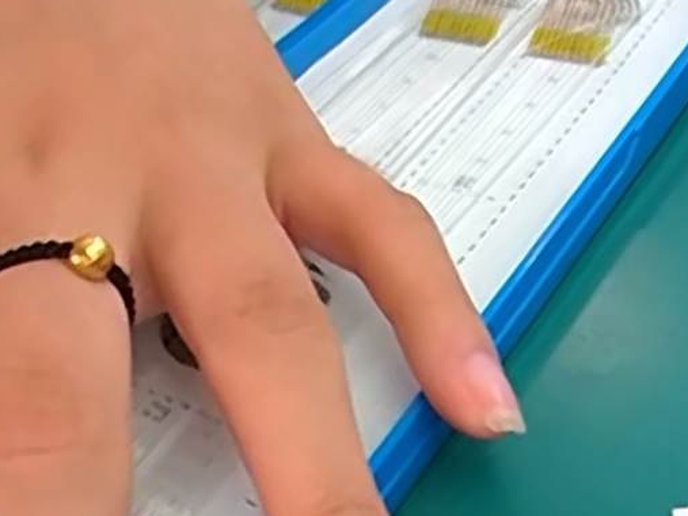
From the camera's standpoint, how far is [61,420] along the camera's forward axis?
4.49 inches

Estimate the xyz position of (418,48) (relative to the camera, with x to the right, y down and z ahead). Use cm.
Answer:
(1.8, -4.8, 23.4)

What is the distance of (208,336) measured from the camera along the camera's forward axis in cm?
12.8

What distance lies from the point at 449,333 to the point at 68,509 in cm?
5.3

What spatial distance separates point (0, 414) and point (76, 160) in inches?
1.94

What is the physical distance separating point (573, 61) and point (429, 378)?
0.104m

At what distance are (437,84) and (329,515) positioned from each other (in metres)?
0.131

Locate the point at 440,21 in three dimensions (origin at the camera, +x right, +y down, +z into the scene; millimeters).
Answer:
(23, -55, 237)

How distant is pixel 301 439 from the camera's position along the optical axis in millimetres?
118

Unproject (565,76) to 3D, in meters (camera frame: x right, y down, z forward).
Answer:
(0.048, -0.039, 0.211)

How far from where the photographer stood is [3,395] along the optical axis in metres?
0.115

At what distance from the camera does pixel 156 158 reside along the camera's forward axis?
155mm

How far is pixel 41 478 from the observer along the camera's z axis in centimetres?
11.2

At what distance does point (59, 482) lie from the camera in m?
0.112

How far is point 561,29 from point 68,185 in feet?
0.389

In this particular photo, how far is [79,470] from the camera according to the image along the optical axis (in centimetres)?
11.3

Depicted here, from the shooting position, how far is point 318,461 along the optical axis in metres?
0.117
